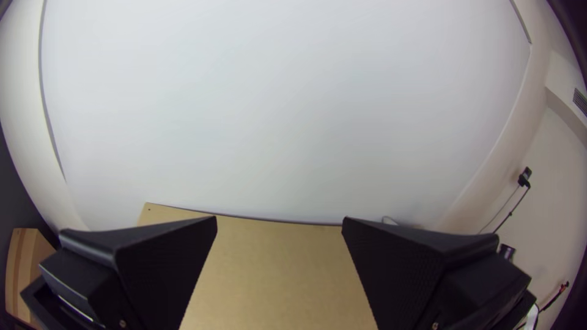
Question: Which one is farther, camera-wise: pixel (x=318, y=213) or pixel (x=167, y=111)?
A: pixel (x=167, y=111) B: pixel (x=318, y=213)
Answer: B

Question: Range to pixel (x=240, y=237)?
A: 128.8 centimetres B: 87.8 centimetres C: 40.8 centimetres D: 59.8 centimetres
Answer: D

Question: pixel (x=205, y=126) further than 20 centimetres from cam
A: Yes B: No
Answer: A

Question: Depth-wise, how much farther is pixel (x=243, y=119) than pixel (x=194, y=65)?
A: 9.4 centimetres B: 14.1 centimetres
Answer: A

Question: Determine the distance from pixel (x=240, y=237) to pixel (x=243, y=119).
A: 34.5 centimetres B: 51.8 centimetres
Answer: A

Question: how far away is pixel (x=243, y=187) from the camera in this shot
A: 127.2 centimetres B: 59.8 centimetres
Answer: B

Question: Pixel (x=205, y=126) and pixel (x=167, y=111): distance?
A: 5.3 centimetres B: 1.5 centimetres C: 10.0 centimetres D: 2.8 centimetres
Answer: C

